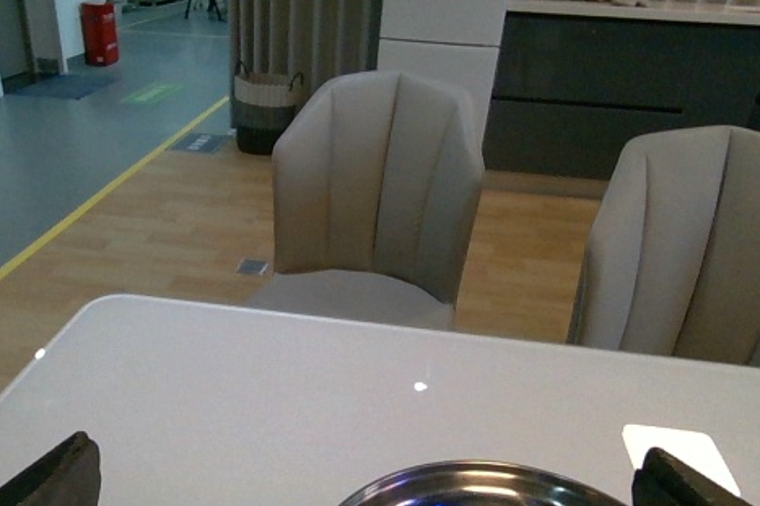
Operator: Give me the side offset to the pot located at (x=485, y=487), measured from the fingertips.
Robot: 99 mm right.
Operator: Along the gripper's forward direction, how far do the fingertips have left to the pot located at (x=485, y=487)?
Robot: 210 mm.
